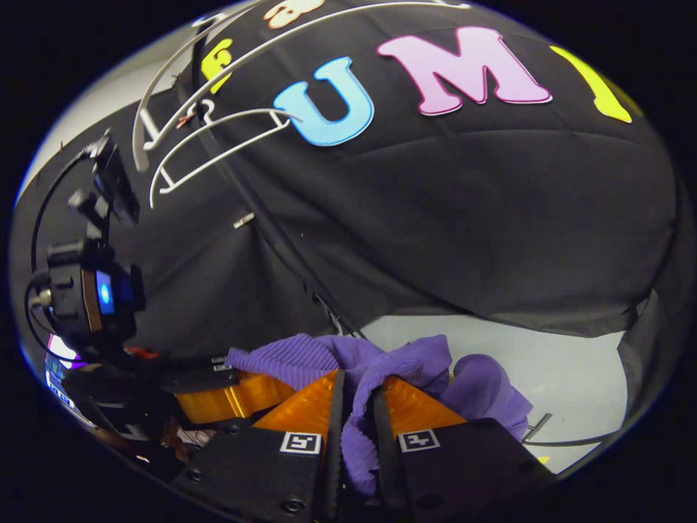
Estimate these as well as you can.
[request] Depth of point (409,287) minus depth of point (217,157)? Use centimetres.
[reply] 57.2 centimeters
[request] How distant is point (545,335) from point (354,142)? Use centimetres.
[reply] 95.8 centimeters
[request] How far is point (291,236) away from point (493,275)? Use centimetres.
[reply] 82.4 centimeters
[request] What depth does the camera see point (545,335) at? Use centimetres.
[reply] 55.7 centimeters
[request] Under 60 centimeters from the camera, point (291,236)? (yes/no)
[reply] no
[request] Does point (518,148) sit beyond the 30 centimeters mark from the camera? (yes/no)
[reply] yes
[request] Along the viewing direction, how far away is point (493,275)? Use centimetres.
[reply] 64.5 centimeters
